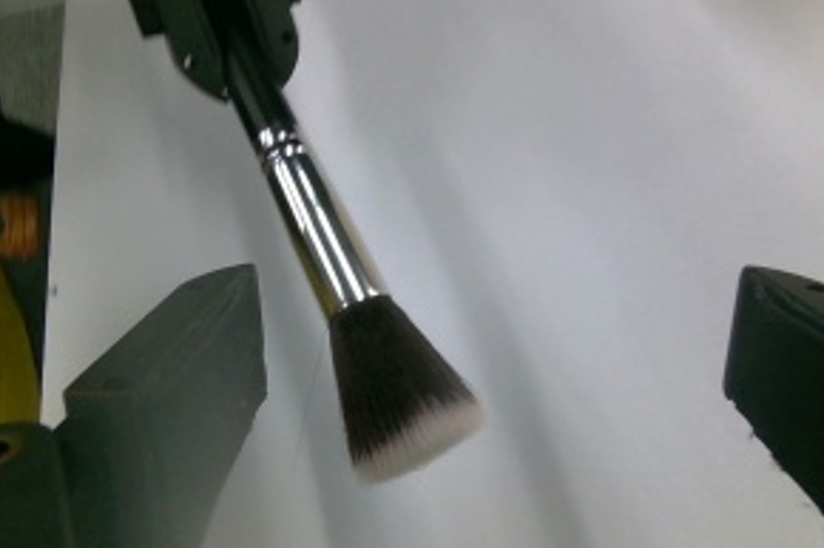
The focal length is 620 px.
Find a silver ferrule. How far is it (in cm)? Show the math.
Pixel: (342, 274)
Endpoints: (287, 228), (338, 203)
Size in pixels = sqrt((338 - 287)**2 + (228 - 203)**2) = 57 px
Real size ~ 1.2 cm
Depth = focal length * real size / size in pixels = 620 * 1.2 / 57 = 13.1 cm
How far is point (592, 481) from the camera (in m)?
0.165
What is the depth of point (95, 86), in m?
0.230
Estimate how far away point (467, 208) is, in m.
0.203
